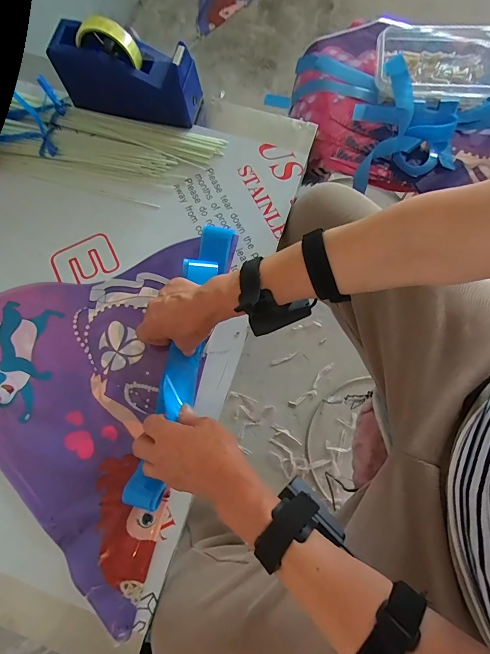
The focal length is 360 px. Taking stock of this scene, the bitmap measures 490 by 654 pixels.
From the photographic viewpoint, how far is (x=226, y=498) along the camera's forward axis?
1.087ft

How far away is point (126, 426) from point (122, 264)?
0.23 metres

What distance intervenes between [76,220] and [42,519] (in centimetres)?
41.7

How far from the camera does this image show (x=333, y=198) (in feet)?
1.70

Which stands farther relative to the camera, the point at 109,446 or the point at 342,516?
the point at 109,446

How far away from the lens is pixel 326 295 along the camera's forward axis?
347mm

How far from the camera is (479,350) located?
386mm

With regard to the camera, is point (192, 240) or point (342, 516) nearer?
point (342, 516)

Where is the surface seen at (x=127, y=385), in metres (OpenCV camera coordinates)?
(-0.160, 0.079, 0.485)

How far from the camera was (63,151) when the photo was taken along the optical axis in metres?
0.56

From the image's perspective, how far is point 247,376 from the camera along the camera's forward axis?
937mm

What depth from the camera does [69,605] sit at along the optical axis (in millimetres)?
430

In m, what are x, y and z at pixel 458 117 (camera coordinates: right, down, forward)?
(0.317, -0.312, 0.531)

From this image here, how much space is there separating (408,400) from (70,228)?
20.75 inches

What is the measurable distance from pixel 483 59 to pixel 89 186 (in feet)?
2.14

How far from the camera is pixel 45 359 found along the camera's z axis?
499 millimetres

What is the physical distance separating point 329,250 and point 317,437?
2.256 ft

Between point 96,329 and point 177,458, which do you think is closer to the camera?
point 177,458

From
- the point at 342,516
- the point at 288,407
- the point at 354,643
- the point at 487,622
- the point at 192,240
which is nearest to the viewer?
the point at 354,643

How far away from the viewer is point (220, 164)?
55.4 centimetres

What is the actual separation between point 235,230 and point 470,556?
0.46 m

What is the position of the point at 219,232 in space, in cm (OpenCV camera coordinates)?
(-3.8, -13.7, 51.7)

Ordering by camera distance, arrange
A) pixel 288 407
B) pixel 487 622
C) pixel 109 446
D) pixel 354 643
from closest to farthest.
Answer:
pixel 354 643, pixel 487 622, pixel 109 446, pixel 288 407
